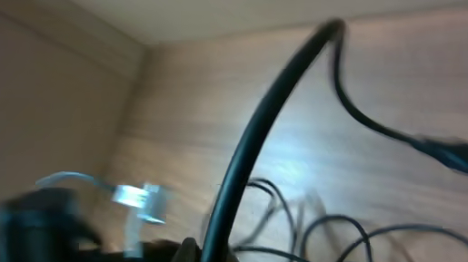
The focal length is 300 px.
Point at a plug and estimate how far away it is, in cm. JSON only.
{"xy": [465, 157], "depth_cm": 33.1}
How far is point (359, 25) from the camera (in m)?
0.459
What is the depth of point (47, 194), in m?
0.278
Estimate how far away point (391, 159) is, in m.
0.381
